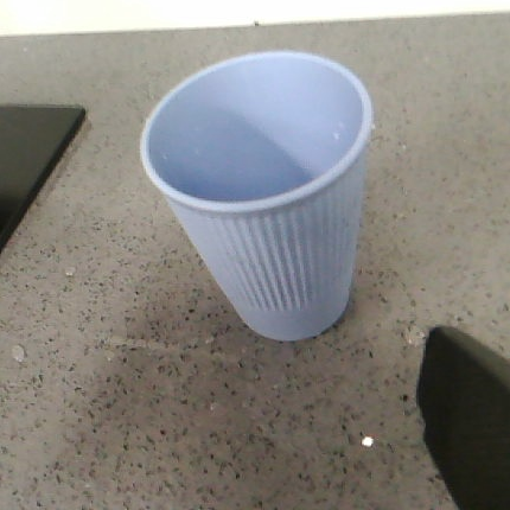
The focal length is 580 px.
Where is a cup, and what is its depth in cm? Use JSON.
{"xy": [267, 202], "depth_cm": 17.9}
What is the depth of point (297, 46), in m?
0.414
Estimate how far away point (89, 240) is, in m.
0.340
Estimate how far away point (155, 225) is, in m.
0.335
